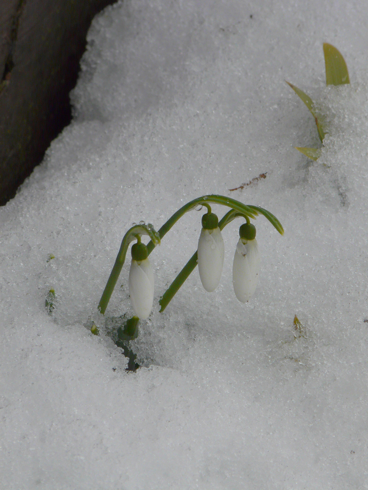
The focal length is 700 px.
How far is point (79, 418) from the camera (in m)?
0.209
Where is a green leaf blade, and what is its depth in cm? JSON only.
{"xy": [310, 107], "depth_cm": 28.0}
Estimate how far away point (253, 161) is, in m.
0.287
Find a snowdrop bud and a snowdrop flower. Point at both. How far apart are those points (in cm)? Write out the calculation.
Snowdrop bud: at (141, 281), depth ≈ 20.0 cm
Snowdrop flower: at (210, 252), depth ≈ 20.2 cm
Difference in the image plane ≈ 2.2 cm
Depth difference = 20.2 − 20.0 = 0.2 cm
Total distance = √(difference in the image plane² + depth difference²) = √(2.2² + 0.2²) = 2.2 cm
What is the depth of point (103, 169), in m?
0.286
